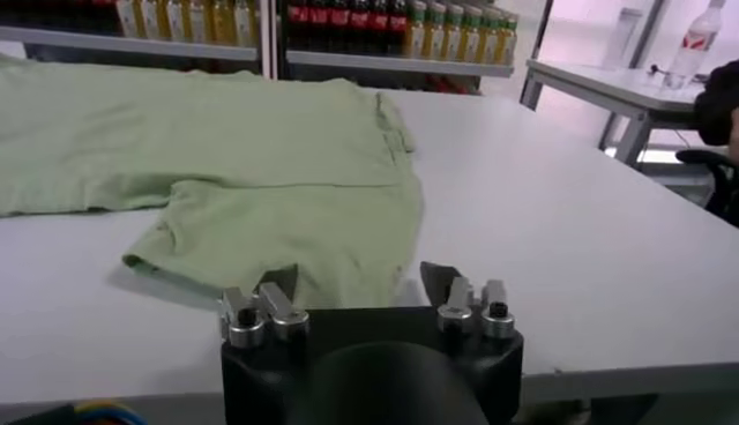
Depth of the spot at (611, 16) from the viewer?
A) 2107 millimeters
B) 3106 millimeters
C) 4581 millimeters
A)
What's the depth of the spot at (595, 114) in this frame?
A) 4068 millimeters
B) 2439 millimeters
B)
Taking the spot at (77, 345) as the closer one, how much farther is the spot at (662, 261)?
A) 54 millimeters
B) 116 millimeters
B)
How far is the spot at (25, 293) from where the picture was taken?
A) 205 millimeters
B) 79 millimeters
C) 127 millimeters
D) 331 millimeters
A)
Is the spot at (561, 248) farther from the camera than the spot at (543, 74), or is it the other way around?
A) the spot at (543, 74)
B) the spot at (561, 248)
A)
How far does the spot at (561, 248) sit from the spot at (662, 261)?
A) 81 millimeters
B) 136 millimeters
A)
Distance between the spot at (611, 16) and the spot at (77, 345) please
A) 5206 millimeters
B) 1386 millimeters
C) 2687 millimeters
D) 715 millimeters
C)
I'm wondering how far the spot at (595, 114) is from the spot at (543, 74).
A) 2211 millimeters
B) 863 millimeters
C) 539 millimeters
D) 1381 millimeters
D)
